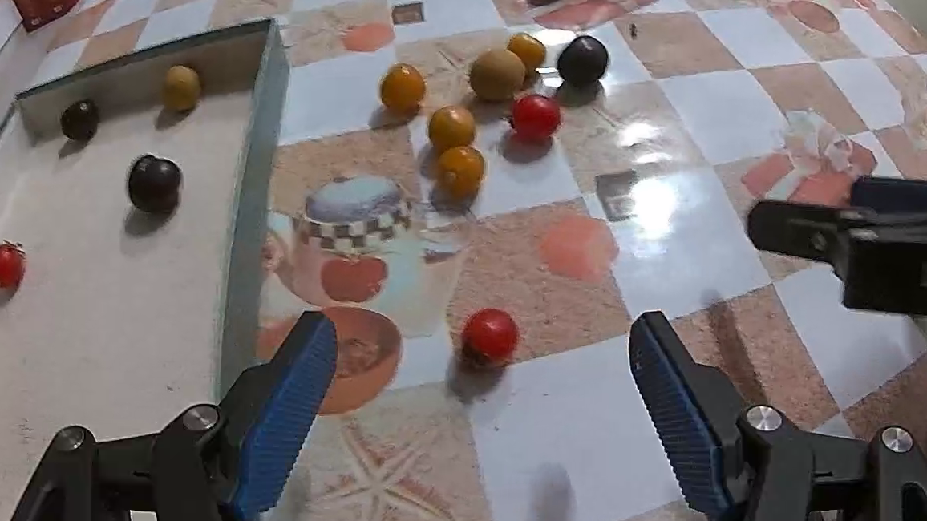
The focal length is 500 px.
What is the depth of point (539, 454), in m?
0.14
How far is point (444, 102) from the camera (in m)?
0.24
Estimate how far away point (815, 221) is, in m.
0.13
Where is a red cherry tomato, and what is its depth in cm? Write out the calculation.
Position in the image: (488, 337)
Edges: (465, 323), (515, 347)
Apparent size = sqrt((515 - 465)^2 + (347 - 323)^2) = 55 px
Physical size: about 1.8 cm
Depth = focal length * physical size / apparent size = 500 * 1.8 / 55 = 16.4 cm
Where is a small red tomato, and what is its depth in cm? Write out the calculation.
Position in the image: (533, 116)
Edges: (510, 117), (560, 117)
Apparent size = 560 - 510 = 50 px
Physical size: about 2.2 cm
Depth = focal length * physical size / apparent size = 500 * 2.2 / 50 = 22.0 cm
